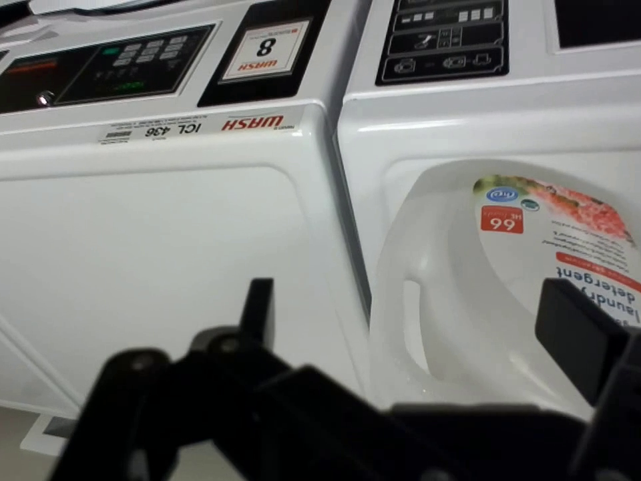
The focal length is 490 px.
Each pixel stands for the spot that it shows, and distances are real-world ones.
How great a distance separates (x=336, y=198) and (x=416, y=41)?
0.16 m

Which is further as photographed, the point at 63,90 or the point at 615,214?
the point at 63,90

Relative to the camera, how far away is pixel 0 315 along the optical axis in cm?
83.1

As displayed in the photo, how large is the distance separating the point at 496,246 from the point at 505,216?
0.03 metres

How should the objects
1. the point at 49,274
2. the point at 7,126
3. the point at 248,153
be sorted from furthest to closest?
the point at 49,274
the point at 7,126
the point at 248,153

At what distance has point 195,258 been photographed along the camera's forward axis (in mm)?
580

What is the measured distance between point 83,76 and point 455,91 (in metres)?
0.45

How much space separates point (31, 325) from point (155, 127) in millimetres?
542

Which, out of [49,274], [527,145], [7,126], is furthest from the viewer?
[49,274]

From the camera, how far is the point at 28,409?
3.786ft

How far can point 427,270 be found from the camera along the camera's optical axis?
332mm

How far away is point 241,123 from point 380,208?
14.9cm

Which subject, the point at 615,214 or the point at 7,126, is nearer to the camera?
the point at 615,214

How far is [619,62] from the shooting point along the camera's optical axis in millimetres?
365

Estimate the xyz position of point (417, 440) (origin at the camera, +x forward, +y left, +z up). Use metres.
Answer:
(0.076, -0.015, -0.031)

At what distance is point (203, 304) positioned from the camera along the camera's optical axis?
645 millimetres

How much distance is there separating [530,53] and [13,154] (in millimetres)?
526

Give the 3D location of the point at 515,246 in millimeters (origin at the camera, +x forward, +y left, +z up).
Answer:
(337, -133, -4)

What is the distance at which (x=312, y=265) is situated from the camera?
1.760ft

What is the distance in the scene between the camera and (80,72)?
602 millimetres

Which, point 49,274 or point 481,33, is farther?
point 49,274

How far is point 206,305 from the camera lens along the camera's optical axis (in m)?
0.65

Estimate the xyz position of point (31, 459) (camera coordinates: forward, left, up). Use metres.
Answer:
(1.172, 0.700, -0.529)
